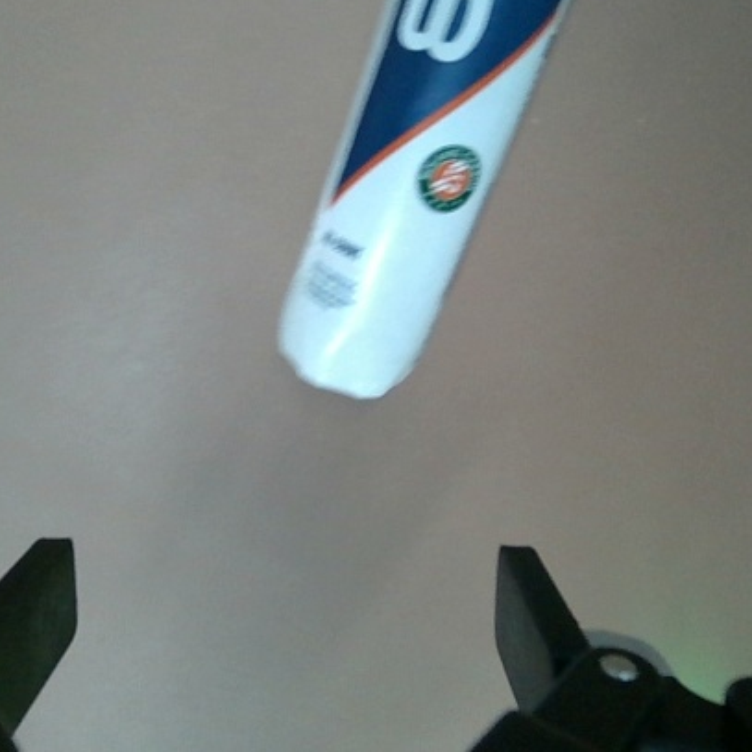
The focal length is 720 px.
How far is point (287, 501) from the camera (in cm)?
46.1
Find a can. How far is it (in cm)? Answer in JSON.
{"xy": [475, 8], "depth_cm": 27.9}
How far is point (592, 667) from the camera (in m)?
0.10
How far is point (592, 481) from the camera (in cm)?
44.3
